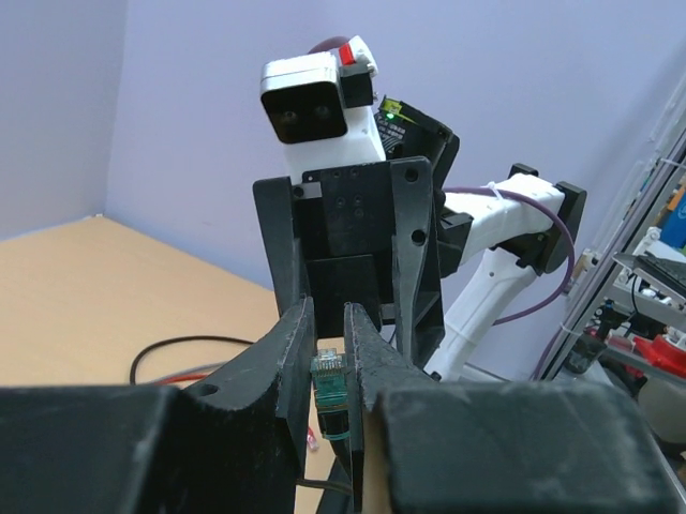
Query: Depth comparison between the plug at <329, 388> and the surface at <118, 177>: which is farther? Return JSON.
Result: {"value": "surface at <118, 177>"}
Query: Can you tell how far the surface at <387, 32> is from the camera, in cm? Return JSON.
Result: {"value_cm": 73.3}
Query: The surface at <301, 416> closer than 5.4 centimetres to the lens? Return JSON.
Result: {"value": false}
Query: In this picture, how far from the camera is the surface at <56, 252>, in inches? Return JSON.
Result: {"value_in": 29.3}
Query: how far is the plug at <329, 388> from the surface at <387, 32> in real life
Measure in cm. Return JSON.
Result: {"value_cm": 75.4}
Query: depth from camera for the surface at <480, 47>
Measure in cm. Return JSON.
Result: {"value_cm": 70.9}
